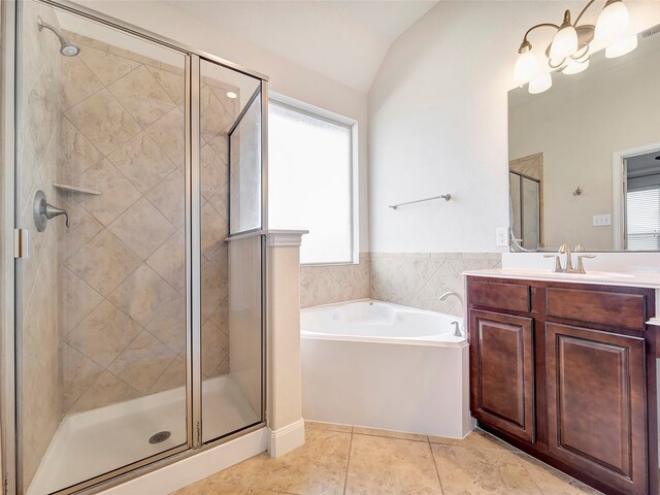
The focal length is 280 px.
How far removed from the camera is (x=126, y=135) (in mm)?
1720

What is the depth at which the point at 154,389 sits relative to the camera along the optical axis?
5.61ft

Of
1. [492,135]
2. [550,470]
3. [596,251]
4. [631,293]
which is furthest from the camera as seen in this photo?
[492,135]

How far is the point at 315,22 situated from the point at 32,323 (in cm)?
264

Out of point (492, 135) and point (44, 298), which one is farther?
point (492, 135)

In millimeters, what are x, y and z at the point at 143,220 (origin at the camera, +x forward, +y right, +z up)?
(1756, -1157, 170)

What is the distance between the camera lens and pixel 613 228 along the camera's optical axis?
1.48 metres

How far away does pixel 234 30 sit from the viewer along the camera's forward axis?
2.12 m

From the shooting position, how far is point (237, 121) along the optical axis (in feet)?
6.13

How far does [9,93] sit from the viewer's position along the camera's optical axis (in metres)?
0.95

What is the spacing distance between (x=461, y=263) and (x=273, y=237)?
1.45 m

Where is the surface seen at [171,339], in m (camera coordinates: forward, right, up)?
(1.67, -0.94, -0.55)

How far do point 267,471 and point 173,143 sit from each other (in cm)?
183

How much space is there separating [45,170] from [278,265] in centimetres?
115

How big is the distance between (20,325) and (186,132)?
1.04 metres

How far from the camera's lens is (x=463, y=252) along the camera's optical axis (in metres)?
2.10

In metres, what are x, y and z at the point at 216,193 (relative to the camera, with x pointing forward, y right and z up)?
(1.86, -0.75, 0.36)

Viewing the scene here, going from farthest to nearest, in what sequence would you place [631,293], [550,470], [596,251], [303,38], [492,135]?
[303,38] > [492,135] > [596,251] > [550,470] > [631,293]

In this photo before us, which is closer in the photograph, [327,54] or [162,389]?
[162,389]

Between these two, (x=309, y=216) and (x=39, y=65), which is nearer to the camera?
(x=39, y=65)

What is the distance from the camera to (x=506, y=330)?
144 centimetres

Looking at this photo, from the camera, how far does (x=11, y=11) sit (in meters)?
0.96

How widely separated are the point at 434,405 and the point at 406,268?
1.17 metres
